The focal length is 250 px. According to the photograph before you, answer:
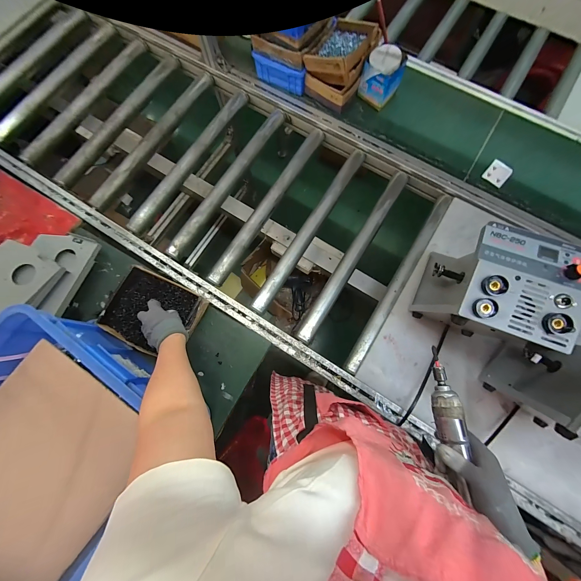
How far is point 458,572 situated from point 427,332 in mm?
531

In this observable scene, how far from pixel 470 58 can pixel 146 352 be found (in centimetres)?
134.0

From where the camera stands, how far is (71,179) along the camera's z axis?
0.82 meters

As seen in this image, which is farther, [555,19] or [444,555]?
[555,19]

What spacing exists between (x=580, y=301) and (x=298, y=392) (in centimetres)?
51.2

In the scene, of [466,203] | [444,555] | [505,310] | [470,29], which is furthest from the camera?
[470,29]

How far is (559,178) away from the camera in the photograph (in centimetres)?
81.9

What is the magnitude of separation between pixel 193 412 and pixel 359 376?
1.443 ft

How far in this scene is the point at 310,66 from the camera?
28.05 inches

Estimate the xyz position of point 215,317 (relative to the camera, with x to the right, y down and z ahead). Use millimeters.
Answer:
(-194, 71, 655)

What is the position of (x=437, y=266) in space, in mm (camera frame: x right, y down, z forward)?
(344, -56, 592)

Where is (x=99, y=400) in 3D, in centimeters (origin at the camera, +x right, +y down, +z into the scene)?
(-44.0, 25.5, 58.6)

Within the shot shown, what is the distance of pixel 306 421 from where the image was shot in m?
0.46

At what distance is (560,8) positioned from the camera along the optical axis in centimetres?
38.4

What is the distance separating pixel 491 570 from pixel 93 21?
1.76 metres

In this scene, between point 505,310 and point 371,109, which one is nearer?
point 505,310

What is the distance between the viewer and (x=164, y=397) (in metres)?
0.34

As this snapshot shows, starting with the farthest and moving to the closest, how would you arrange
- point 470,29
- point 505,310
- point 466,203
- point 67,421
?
point 470,29 > point 466,203 > point 67,421 > point 505,310

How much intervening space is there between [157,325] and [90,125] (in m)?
1.07

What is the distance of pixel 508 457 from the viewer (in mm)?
614

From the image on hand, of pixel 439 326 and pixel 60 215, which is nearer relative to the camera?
pixel 439 326

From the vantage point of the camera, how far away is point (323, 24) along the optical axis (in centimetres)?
72.6

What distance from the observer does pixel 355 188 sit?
4.954ft
